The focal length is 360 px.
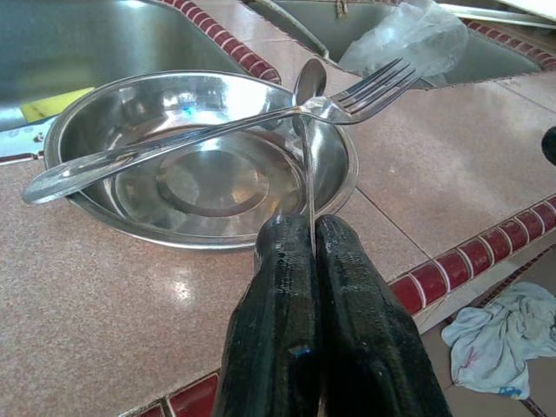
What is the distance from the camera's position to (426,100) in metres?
0.33

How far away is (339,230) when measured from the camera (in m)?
0.09

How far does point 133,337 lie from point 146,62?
0.43 meters

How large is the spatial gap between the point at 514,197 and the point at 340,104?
0.498ft

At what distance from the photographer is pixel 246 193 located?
20.3cm

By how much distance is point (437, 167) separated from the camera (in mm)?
249

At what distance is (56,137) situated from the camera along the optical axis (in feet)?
0.52

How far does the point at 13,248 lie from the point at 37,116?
1.123 feet

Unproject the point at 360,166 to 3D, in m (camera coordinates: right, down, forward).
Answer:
(0.054, -0.027, 0.234)

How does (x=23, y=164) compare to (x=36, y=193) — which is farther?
(x=23, y=164)

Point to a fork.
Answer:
[383, 82]

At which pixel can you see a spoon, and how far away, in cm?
(309, 80), 18.4 cm

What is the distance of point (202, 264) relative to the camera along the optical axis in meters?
0.16

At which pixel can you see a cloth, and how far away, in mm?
(499,334), 968 mm

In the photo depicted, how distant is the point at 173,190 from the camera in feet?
0.64

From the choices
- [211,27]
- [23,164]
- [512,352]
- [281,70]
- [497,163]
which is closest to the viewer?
[23,164]

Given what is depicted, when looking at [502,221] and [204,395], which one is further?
[502,221]

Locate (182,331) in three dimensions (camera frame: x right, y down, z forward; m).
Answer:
(-0.038, 0.048, 0.134)

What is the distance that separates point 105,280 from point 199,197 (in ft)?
0.23

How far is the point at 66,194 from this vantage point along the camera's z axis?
14.4cm
